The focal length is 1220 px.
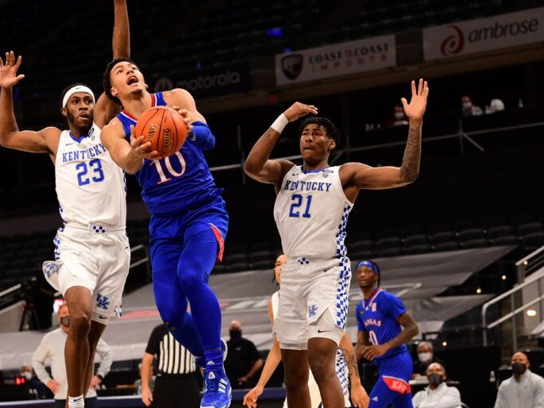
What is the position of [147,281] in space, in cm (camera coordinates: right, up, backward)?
(-262, -163, -2551)

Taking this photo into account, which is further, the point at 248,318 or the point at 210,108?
the point at 210,108

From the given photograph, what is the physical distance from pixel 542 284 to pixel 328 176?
434 inches

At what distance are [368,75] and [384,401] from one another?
14.0 metres

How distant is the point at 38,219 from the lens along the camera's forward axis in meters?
29.0

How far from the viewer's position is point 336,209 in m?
8.23

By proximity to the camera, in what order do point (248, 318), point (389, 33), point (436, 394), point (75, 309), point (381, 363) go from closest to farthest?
1. point (75, 309)
2. point (381, 363)
3. point (436, 394)
4. point (248, 318)
5. point (389, 33)

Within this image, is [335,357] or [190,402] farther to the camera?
[190,402]

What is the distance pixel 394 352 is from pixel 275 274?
2.07 metres

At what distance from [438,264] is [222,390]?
1327cm

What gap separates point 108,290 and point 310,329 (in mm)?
1389

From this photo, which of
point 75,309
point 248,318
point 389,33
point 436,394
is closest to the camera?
point 75,309

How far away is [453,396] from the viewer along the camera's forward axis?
13.4 m

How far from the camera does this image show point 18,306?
83.6ft

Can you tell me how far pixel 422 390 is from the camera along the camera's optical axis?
1407cm

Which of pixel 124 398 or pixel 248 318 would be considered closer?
pixel 124 398

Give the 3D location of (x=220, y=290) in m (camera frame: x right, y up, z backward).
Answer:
(-0.92, -1.55, -21.72)

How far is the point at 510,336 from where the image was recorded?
17966 millimetres

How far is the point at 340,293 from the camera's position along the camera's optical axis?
321 inches

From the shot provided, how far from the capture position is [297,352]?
8285mm

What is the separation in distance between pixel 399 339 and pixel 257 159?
125 inches

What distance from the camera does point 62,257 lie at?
7.55 meters

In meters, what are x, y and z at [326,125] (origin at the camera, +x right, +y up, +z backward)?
(0.37, 0.54, -8.41)
